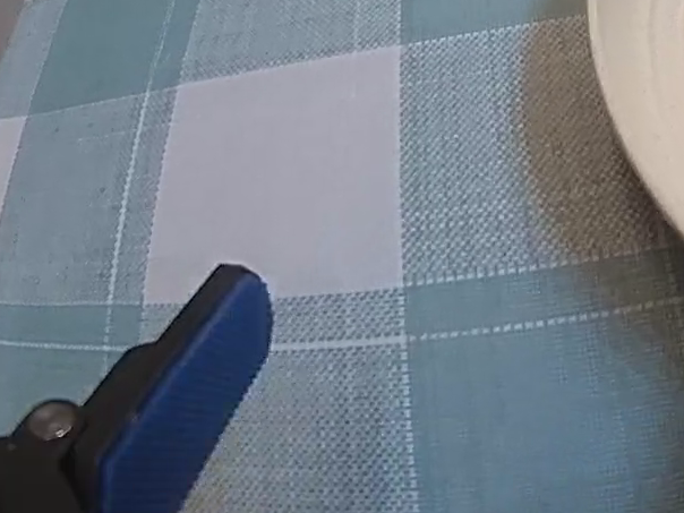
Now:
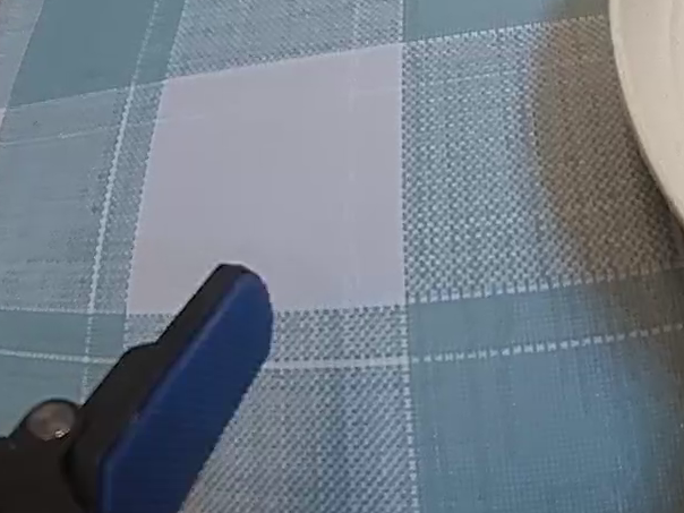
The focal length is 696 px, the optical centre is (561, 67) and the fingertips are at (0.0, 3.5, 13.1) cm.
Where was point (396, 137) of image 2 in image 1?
[394, 132]
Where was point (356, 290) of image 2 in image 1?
[356, 275]
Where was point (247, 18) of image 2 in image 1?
[254, 26]
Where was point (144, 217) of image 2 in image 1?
[159, 214]
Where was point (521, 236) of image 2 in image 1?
[511, 221]
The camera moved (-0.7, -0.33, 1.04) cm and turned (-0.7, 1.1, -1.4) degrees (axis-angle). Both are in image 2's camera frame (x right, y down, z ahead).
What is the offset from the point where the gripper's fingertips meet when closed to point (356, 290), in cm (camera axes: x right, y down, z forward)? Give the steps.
Match in image 1: (356, 275)
Lens distortion: large, but it mostly cancels out here
Corrected for the turn = (356, 275) rotated by (0.7, -1.1, 1.4) degrees = (337, 262)
Disparity in y = 262 - 290 = -28 px
Pixels from centre = 262 - 67 = 195 px
Depth = (focal length * move down - pixels from centre * move ahead) / disparity = (696 * (-0.33) - 195 * 1.04) / (-28) = (-229.68 - 202.8) / (-28) = -432.48 / (-28) = 15.4 cm
Right of the camera ~ -4.9 cm
Down from the camera ~ 5.3 cm
Offset = (right, down, depth) - fingertips = (-4.9, 5.3, 15.4) - (0.0, 3.5, 13.1) = (-4.9, 1.8, 2.3) cm
Would closing now pinch that exact spot? no
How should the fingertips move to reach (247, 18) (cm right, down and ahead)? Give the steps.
Match in image 1: (254, 26)
Lens distortion: too large to triangulate
Depth ~ 19.5 cm
Right of the camera ~ -9.5 cm
Down from the camera ~ -1.5 cm
Offset = (right, down, depth) - fingertips = (-9.5, -1.5, 19.5) - (0.0, 3.5, 13.1) = (-9.5, -5.0, 6.4) cm
Would closing now pinch that exact spot? no
